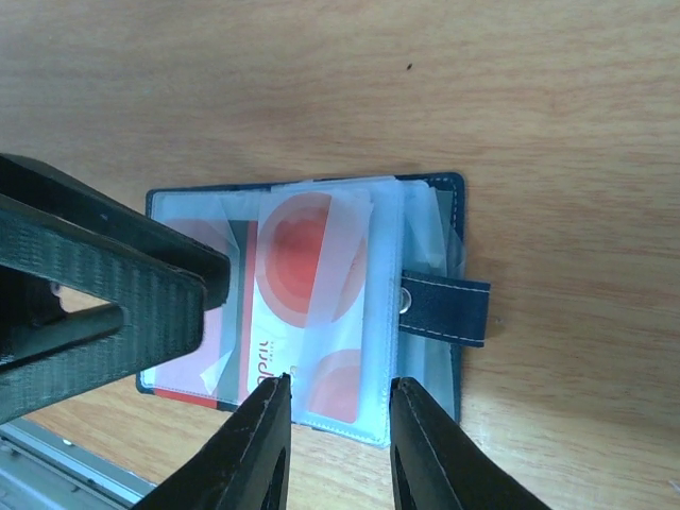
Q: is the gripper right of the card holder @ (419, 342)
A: No
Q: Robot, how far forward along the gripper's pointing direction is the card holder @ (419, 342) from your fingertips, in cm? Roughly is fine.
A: The remaining forward travel before the fingers are even with the card holder @ (419, 342) is 5 centimeters.
